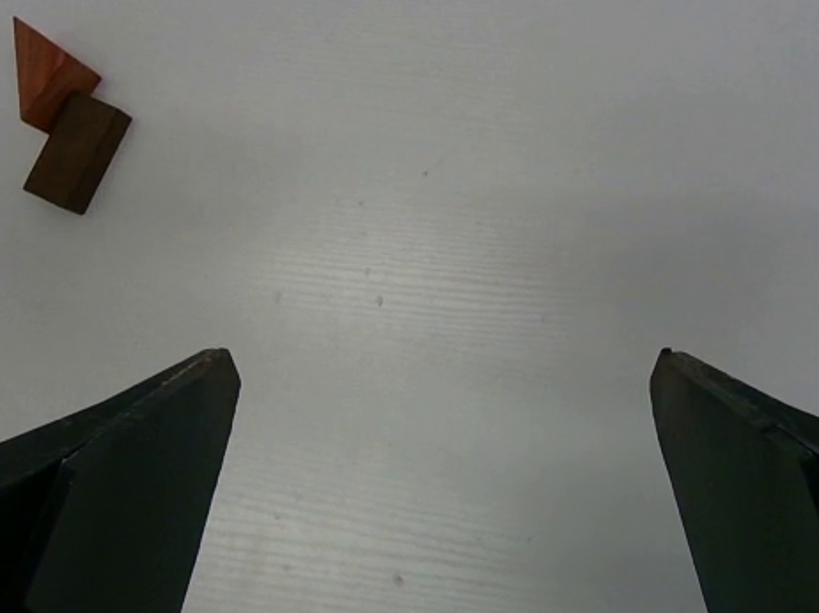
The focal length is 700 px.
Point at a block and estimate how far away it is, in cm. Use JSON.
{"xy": [80, 147], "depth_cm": 36.2}
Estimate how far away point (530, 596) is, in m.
0.317
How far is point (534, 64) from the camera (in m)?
0.355
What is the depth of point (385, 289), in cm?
34.6
